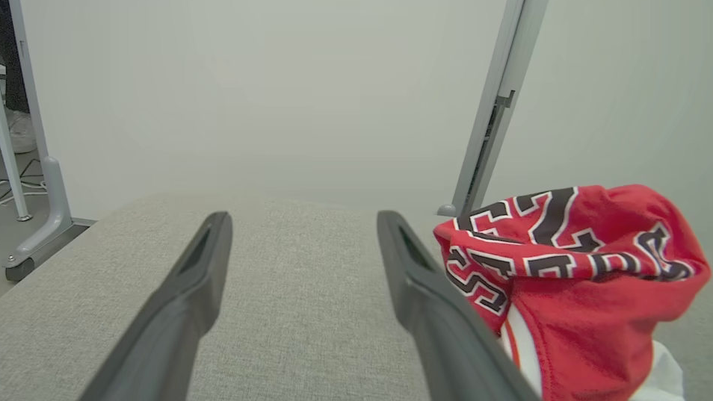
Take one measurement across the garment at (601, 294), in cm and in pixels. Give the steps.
Physical size: about 12.6 cm
Endpoints: (525, 195), (652, 360)
Size in the image = sqrt((652 - 525)^2 + (360 - 195)^2) = 208 px
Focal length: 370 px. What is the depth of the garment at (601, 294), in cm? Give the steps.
Depth = focal length * physical size / size in the image = 370 * 12.6 / 208 = 22.4 cm
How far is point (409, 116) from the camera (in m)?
0.767
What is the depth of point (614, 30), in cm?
65.6
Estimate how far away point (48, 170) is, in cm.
89.6
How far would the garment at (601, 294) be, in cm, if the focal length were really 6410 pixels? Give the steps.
Depth = focal length * physical size / size in the image = 6410 * 12.6 / 208 = 388.3 cm
